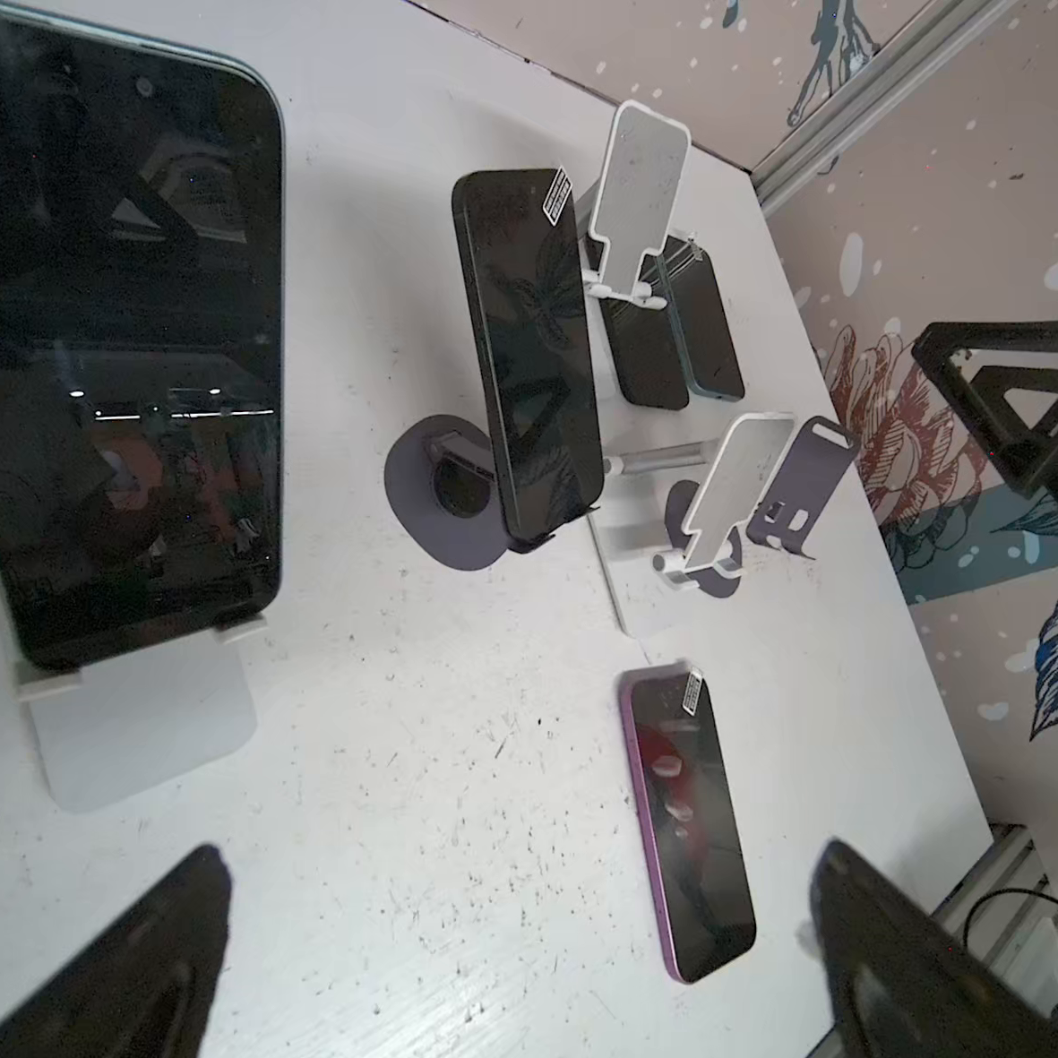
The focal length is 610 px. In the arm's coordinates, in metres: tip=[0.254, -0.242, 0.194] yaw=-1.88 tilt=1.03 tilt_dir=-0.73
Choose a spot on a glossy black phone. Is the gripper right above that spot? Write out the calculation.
Glossy black phone: at (75, 150)
Where the gripper would land: (242, 845)
Gap right in the picture ≈ -0.086 m
Gap up in the picture ≈ 0.118 m
Picture right, in the arm's axes = (cos(yaw), sin(yaw)) = (cos(-1.88), sin(-1.88)) = (-0.304, -0.953)
Picture up, in the arm's axes = (-sin(yaw), cos(yaw)) = (0.953, -0.304)
Move = gap right * picture right + gap up * picture up = -0.086 * (-0.304, -0.953) + 0.118 * (0.953, -0.304) = (0.139, 0.046) m
Target = tip + move = (0.254, -0.242) + (0.139, 0.046) = (0.393, -0.196) m
Distance to move = sqrt(0.139^2 + 0.046^2) = 0.146 m
Lined up (within 0.02 m)? 0.146 >= 0.02, so no
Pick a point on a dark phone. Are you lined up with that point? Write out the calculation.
Dark phone: at (517, 252)
Where the gripper would land: (242, 845)
Gap right in the picture ≈ 0.047 m
Gap up in the picture ≈ 0.208 m
Picture right, in the arm's axes = (cos(yaw), sin(yaw)) = (cos(-1.88), sin(-1.88)) = (-0.304, -0.953)
Picture up, in the arm's axes = (-sin(yaw), cos(yaw)) = (0.953, -0.304)
Move = gap right * picture right + gap up * picture up = 0.047 * (-0.304, -0.953) + 0.208 * (0.953, -0.304) = (0.184, -0.108) m
Target = tip + move = (0.254, -0.242) + (0.184, -0.108) = (0.438, -0.350) m
Distance to move = sqrt(0.184^2 + (-0.108)^2) = 0.213 m
Lined up (within 0.02 m)? 0.213 >= 0.02, so no
